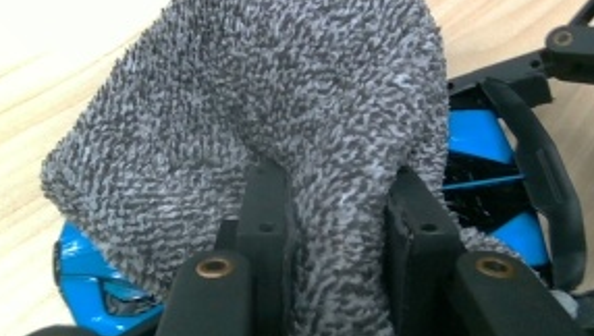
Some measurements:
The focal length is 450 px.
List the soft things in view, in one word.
Cloth

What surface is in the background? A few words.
light wood-grain surface

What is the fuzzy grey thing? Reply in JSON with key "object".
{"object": "terry cloth"}

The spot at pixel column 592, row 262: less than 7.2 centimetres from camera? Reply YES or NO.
NO

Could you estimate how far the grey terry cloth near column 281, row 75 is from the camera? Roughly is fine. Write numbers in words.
Nine centimetres

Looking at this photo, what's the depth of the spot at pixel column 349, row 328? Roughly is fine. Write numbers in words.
Seven centimetres

